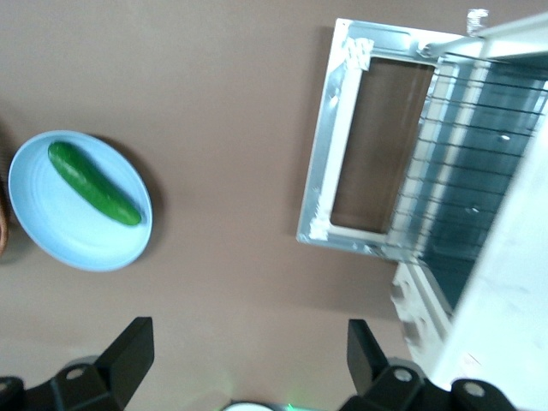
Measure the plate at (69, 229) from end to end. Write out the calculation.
Real size: about 23.0 cm
Opposite edges: (24, 144), (137, 257)
Size in the image = sqrt((137 - 24)^2 + (257 - 144)^2) = 160 px
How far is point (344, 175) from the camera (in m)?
0.479
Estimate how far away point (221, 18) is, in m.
0.415
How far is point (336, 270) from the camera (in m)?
0.537
